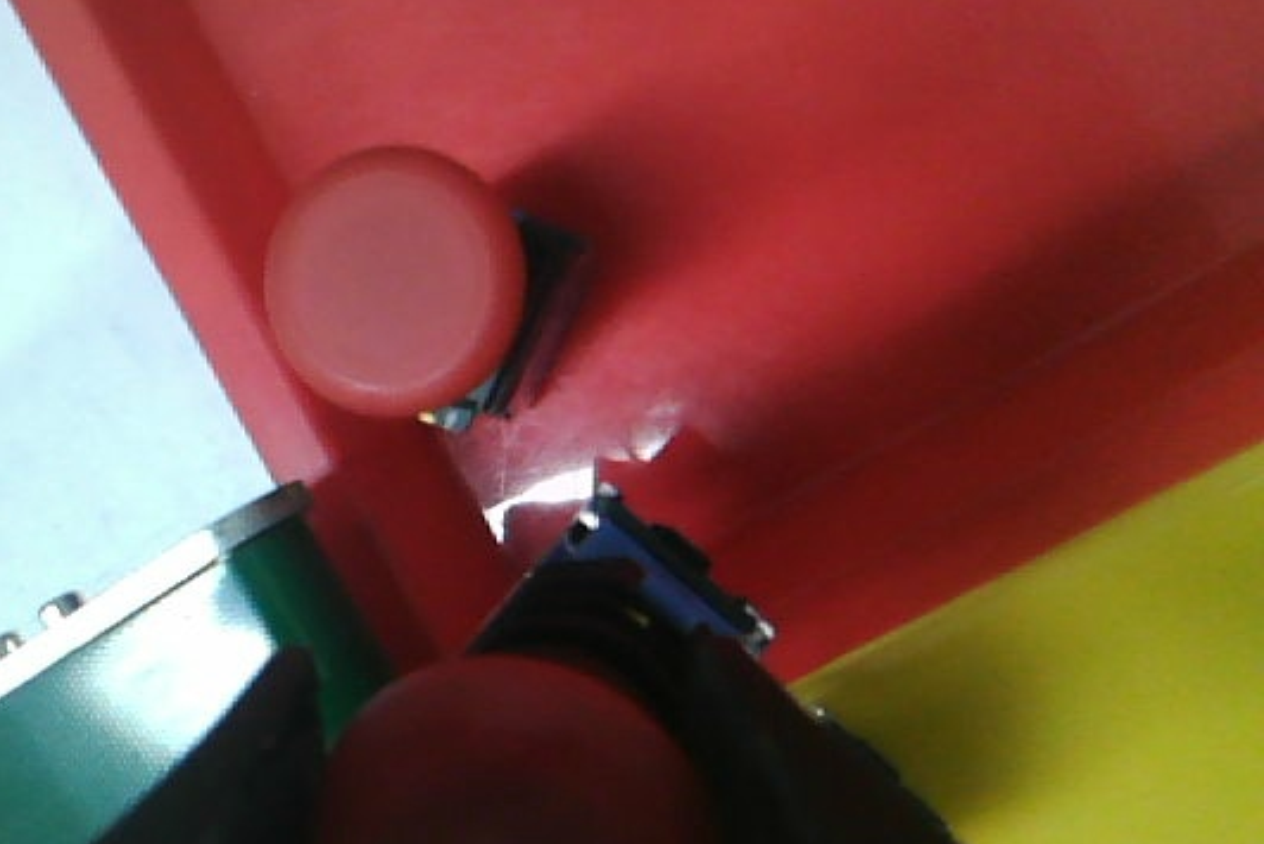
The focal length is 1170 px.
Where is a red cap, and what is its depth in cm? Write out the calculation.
Position in the image: (395, 260)
Opposite edges: (395, 148), (395, 414)
Apparent span = 414 - 148 = 266 px
Physical span ~ 3.8 cm
Distance from the camera = focal length * physical span / apparent span = 1170 * 3.8 / 266 = 16.7 cm
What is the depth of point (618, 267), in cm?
23.3
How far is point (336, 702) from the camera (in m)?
0.18
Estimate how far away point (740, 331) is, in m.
0.23
